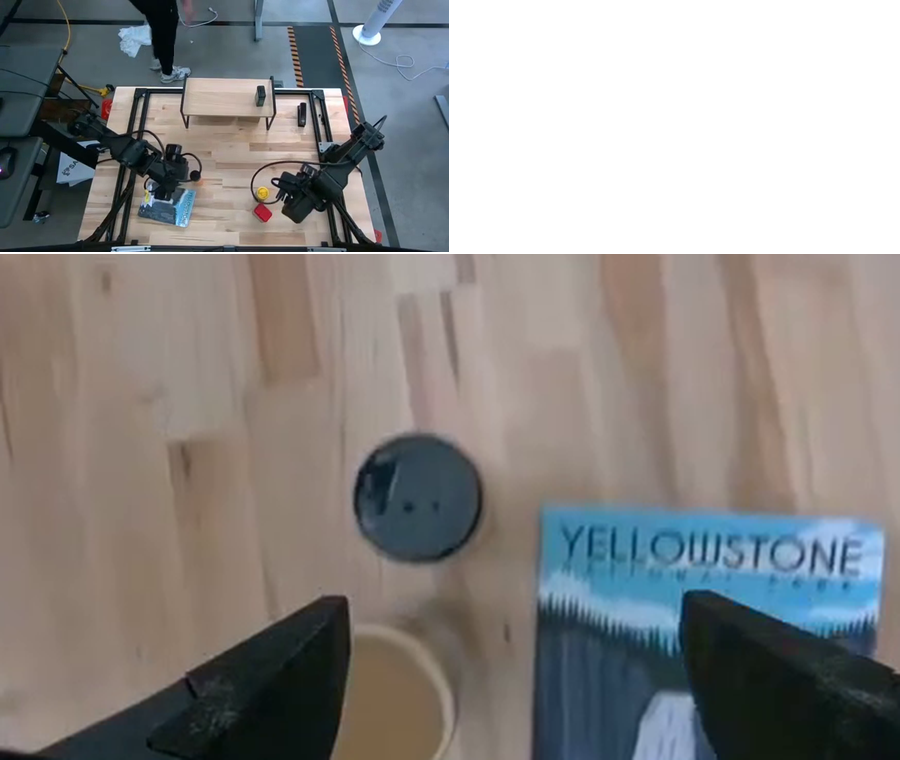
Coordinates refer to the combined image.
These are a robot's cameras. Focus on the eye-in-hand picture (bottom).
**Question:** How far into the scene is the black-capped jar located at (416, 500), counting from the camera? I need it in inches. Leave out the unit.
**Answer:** 8.8

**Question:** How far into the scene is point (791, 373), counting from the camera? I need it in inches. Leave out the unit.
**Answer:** 12.6

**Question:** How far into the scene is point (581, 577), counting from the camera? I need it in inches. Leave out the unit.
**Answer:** 12.6

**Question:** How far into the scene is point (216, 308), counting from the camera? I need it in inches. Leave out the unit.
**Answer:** 13.8

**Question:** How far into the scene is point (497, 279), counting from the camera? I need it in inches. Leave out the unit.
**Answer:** 13.2

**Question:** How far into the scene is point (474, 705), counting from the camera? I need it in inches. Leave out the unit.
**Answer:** 13.0

